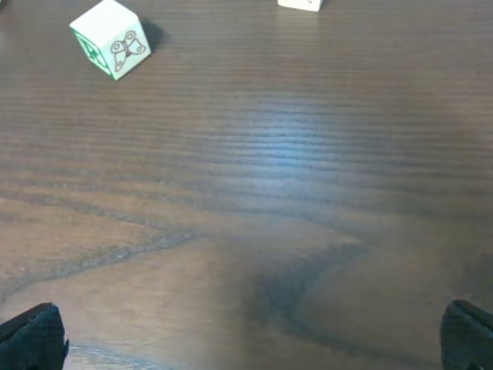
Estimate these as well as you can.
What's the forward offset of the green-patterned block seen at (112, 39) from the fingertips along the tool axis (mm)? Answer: 164 mm
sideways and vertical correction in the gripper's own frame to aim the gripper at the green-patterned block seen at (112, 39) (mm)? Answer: left: 77 mm; up: 58 mm
